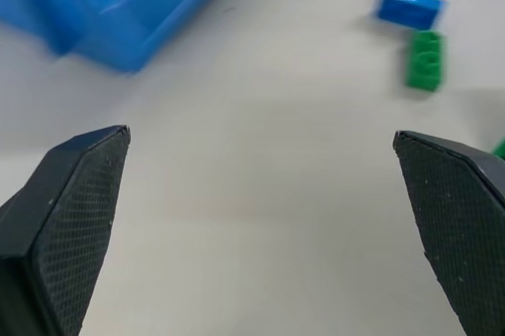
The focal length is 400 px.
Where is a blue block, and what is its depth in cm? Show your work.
Position in the image: (400, 6)
Opposite edges: (378, 0), (436, 16)
Span in pixels = √((436 − 378)² + (16 − 0)²) = 60 px
Actual span ≈ 3.1 cm
Depth = focal length × actual span ÷ span in pixels = 400 × 3.1 ÷ 60 = 20.7 cm
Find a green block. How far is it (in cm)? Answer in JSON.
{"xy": [425, 71], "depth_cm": 18.7}
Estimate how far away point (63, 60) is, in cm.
21.8
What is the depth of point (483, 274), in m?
0.067
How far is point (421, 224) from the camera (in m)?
0.088
